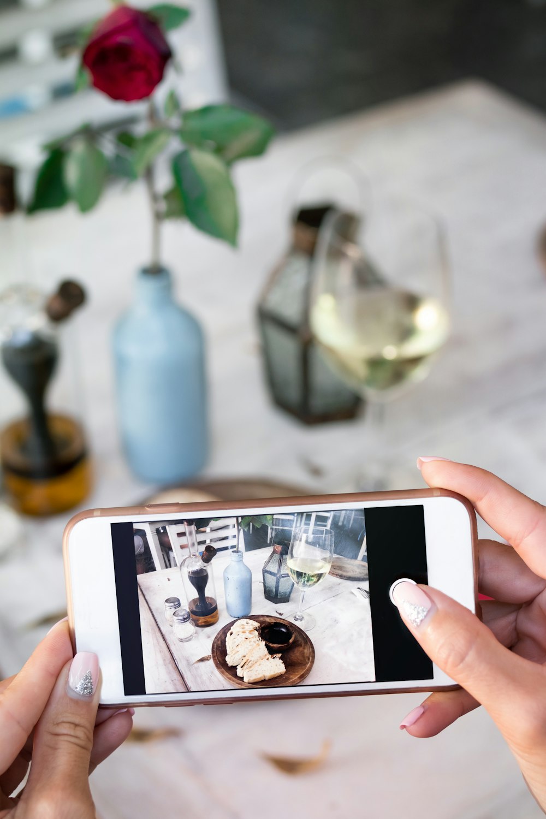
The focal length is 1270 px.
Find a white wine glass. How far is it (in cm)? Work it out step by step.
Location: (380, 309)
Edge pixels: (373, 488), (385, 198)
Apparent size = √((385 − 373)² + (488 − 198)²) = 290 px
Real size ≈ 15.6 cm
Distance = focal length × real size ÷ apparent size = 1270 × 15.6 ÷ 290 = 68.3 cm
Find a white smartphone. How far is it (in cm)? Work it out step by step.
Location: (263, 594)
Edge pixels: (70, 613), (475, 574)
Apparent size = √((475 − 70)² + (613 − 574)²) = 407 px
Real size ≈ 16.2 cm
Distance = focal length × real size ÷ apparent size = 1270 × 16.2 ÷ 407 = 50.6 cm
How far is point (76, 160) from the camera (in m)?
0.61
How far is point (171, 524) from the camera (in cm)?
50.1
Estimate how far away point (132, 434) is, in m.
0.69
